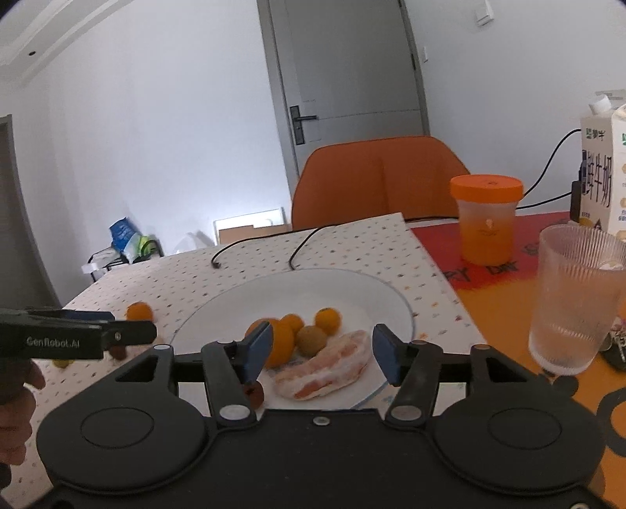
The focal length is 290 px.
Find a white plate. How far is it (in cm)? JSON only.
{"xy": [391, 297], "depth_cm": 24.9}
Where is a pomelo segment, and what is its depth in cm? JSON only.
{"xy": [324, 370], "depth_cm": 19.7}
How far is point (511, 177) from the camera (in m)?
0.323
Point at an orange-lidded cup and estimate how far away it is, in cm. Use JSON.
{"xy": [486, 223], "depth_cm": 31.6}
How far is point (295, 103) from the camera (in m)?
1.511
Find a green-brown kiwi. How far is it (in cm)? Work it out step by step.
Pixel: (310, 340)
Edge pixels: (298, 351), (322, 329)
Span in pixels = √((322 − 298)² + (351 − 329)²) = 33 px
Actual span ≈ 2.7 cm
Distance = focal length × actual span / span in pixels = 290 × 2.7 / 33 = 23.7 cm
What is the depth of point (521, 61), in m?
0.572
